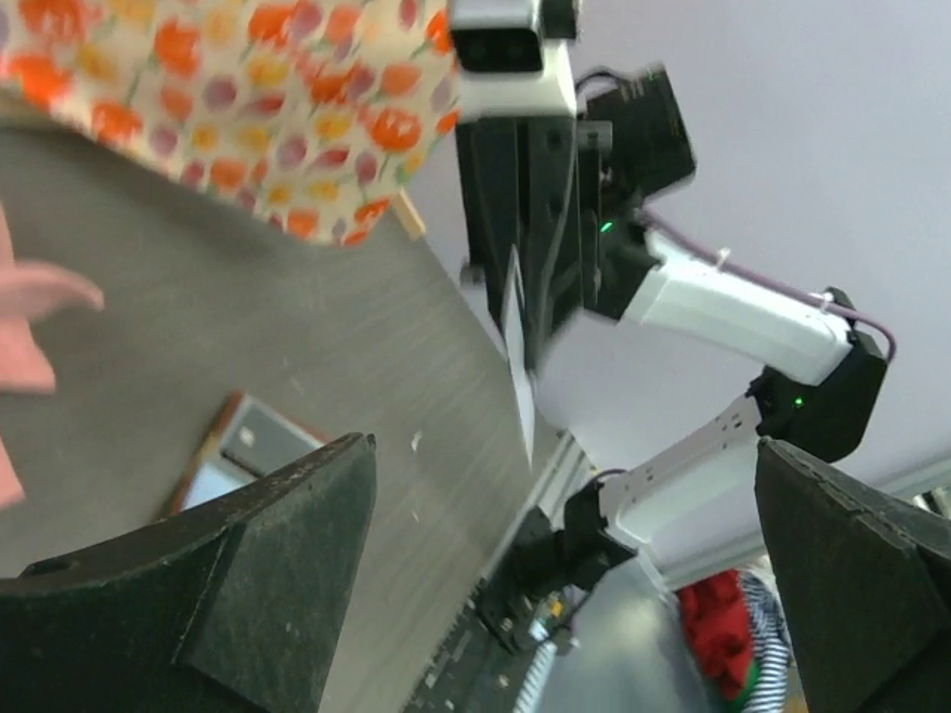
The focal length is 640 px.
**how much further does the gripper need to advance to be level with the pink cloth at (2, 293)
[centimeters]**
15.0 cm ahead.

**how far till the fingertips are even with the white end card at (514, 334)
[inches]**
4.5 in in the pointing direction.

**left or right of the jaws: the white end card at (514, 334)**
The white end card at (514, 334)? left.

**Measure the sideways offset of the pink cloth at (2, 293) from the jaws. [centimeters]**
My estimate is 28.6 cm to the left.

